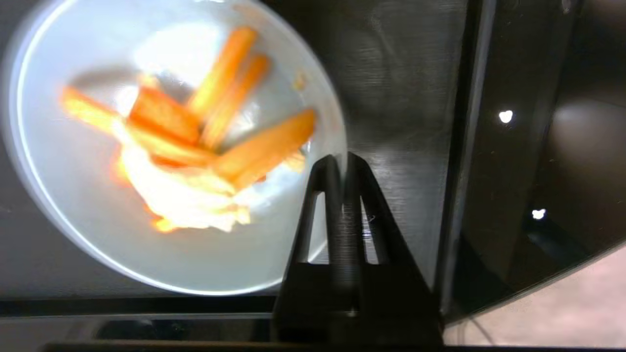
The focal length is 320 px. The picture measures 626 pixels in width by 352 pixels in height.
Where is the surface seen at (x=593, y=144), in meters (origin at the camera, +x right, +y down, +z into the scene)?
(0.141, -0.017, 0.157)

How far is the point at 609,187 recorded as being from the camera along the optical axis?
0.546ft

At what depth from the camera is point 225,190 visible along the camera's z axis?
150 mm

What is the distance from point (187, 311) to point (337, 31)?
187 mm

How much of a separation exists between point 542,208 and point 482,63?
9.3 centimetres

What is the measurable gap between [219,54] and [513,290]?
21.9cm

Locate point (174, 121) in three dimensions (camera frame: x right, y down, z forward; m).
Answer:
(-0.064, -0.026, 0.143)

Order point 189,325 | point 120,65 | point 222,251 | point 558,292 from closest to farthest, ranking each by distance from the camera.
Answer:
point 120,65 → point 222,251 → point 189,325 → point 558,292

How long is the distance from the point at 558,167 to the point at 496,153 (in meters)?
0.035

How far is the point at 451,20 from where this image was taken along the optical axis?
131mm

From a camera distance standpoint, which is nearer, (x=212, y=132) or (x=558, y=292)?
(x=212, y=132)

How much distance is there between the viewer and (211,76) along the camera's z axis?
13.9 centimetres

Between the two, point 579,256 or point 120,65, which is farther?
point 579,256

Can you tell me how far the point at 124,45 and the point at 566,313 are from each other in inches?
40.72

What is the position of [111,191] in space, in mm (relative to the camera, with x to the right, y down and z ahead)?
(-104, 7, 160)

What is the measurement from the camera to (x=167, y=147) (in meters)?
0.141

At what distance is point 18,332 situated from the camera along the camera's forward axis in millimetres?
225

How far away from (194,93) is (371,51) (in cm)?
8.3

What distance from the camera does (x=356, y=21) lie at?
13.3 cm

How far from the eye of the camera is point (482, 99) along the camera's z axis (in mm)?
150

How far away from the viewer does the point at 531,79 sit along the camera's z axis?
5.73 inches

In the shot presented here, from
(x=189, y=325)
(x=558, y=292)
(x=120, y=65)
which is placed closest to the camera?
(x=120, y=65)

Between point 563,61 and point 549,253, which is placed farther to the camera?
point 549,253
